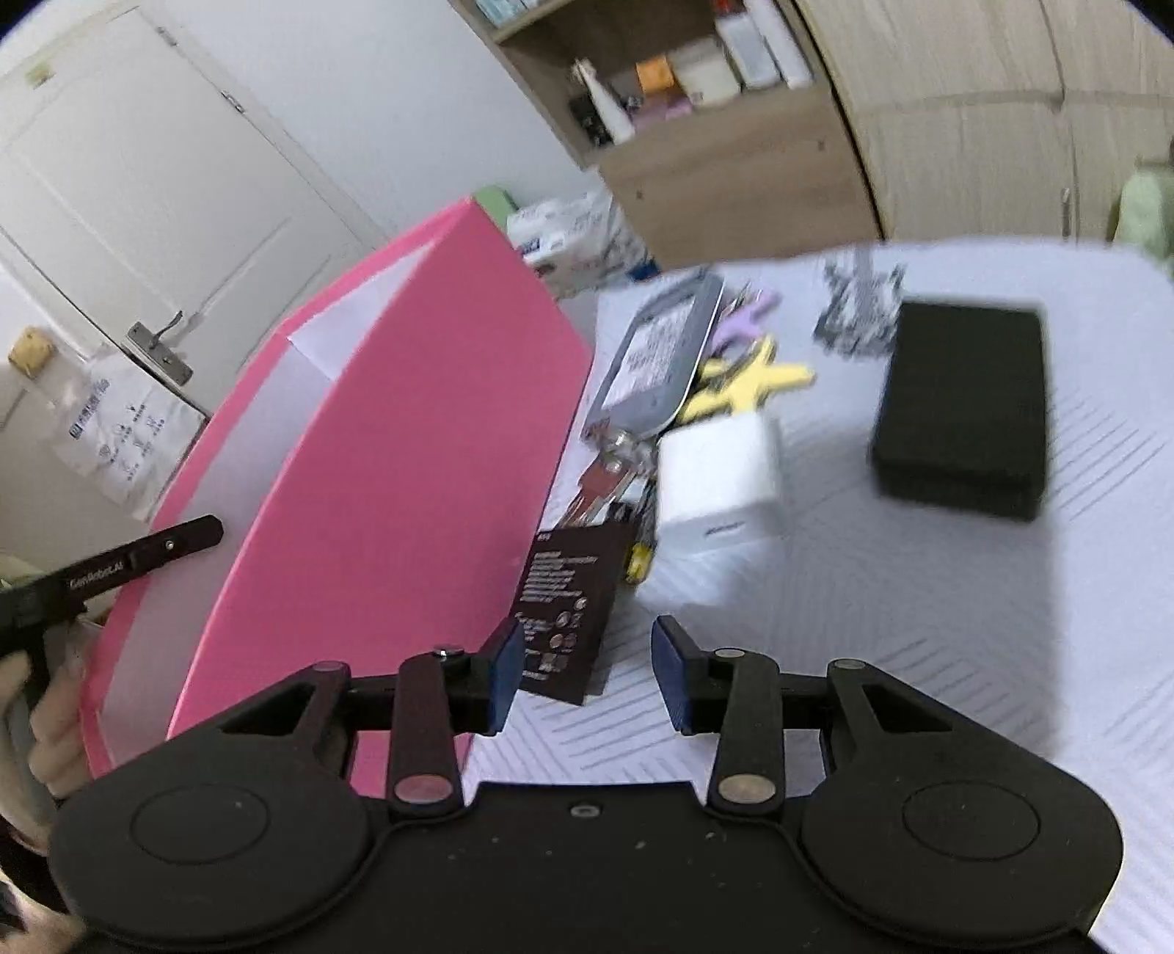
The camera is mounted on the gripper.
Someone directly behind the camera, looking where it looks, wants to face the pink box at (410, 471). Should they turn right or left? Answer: left
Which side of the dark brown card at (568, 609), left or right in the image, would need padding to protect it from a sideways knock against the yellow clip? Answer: right
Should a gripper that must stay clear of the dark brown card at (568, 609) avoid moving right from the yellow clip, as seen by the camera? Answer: no
